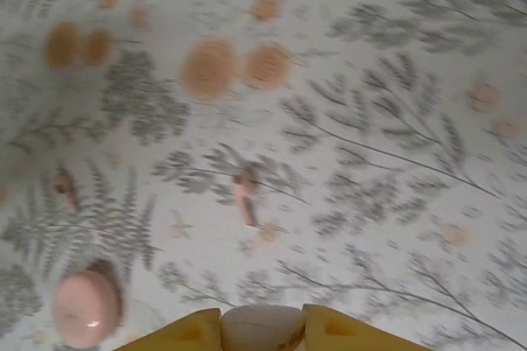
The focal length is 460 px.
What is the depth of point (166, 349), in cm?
7.3
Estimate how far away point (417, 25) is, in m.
0.236
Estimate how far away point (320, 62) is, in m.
0.259
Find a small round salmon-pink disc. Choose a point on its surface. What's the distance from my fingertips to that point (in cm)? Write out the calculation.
Where the fingertips would meet: pixel (261, 331), depth ≈ 9.3 cm
Small round salmon-pink disc: pixel (86, 301), depth ≈ 28.8 cm
Ahead = object depth − fingertip depth = 28.8 − 9.3 = 19.5 cm
Right of the fingertips ≈ -10.8 cm
Down from the fingertips ≈ 5.6 cm
Distance = √(ahead² + right² + down²) = √(19.5² + (-10.8)² + 5.6²) = 23.0 cm
